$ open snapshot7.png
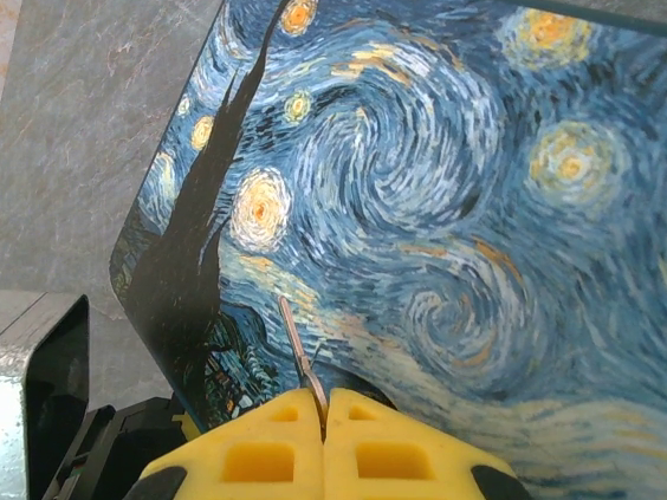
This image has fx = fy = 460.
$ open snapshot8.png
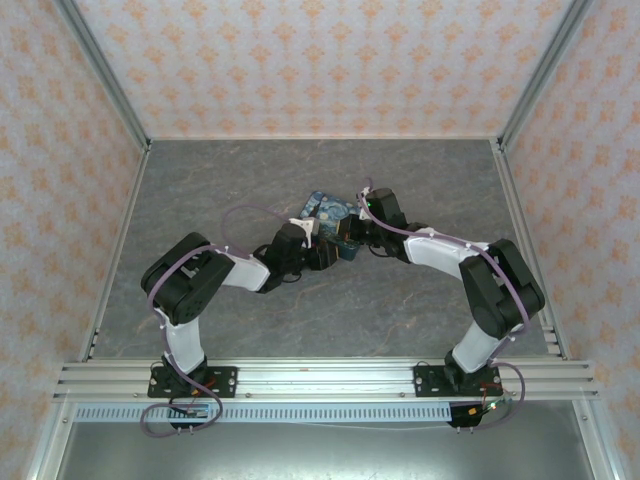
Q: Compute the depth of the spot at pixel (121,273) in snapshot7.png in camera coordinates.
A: 6.5 in
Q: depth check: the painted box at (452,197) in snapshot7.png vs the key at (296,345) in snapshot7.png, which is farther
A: the key
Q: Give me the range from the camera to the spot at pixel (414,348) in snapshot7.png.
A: 3.6 in
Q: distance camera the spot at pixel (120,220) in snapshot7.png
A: 12.6 in
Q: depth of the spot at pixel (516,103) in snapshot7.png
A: 3.3 in
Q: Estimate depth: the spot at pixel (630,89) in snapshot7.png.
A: 2.8 in
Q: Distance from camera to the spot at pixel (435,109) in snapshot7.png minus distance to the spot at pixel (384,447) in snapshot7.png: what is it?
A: 0.8 in
